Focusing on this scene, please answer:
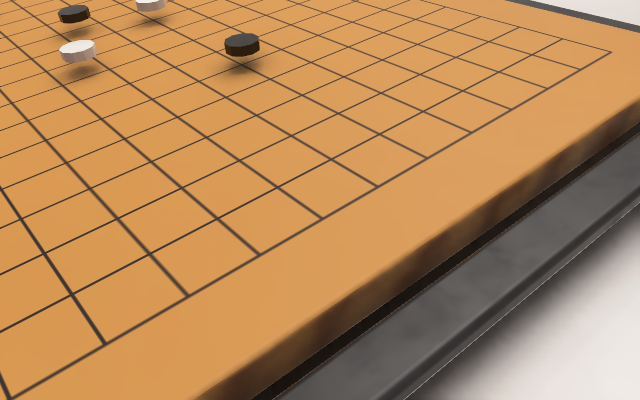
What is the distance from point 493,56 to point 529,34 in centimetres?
4.5

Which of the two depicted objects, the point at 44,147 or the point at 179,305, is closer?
the point at 179,305

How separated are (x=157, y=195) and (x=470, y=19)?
0.278 m

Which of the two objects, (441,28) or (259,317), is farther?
(441,28)

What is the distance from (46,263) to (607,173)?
0.265 m

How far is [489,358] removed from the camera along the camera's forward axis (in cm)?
24.0

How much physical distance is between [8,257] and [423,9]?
347mm

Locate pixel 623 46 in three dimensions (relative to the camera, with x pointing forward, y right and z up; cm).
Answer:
(37.9, 19.6, 9.9)

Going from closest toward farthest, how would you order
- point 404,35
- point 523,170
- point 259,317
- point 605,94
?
1. point 259,317
2. point 523,170
3. point 605,94
4. point 404,35

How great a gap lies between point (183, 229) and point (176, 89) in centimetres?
14.9

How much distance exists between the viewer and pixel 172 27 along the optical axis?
1.563 feet

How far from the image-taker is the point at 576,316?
0.831 feet

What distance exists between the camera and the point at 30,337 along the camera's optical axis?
0.219 metres

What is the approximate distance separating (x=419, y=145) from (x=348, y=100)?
0.215 feet

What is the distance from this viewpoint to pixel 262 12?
0.488 metres

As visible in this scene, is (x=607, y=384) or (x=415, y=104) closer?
(x=607, y=384)

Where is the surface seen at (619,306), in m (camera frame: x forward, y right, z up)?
(0.256, 0.131, -0.046)

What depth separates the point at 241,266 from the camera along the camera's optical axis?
24.1 centimetres

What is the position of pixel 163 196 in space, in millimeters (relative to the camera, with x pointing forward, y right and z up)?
(286, -76, 2)

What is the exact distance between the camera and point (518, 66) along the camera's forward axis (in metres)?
0.368

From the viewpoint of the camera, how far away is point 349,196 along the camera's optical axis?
27.4 cm

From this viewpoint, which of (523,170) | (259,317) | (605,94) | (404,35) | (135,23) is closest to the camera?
(259,317)

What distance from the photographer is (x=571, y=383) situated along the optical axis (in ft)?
0.746
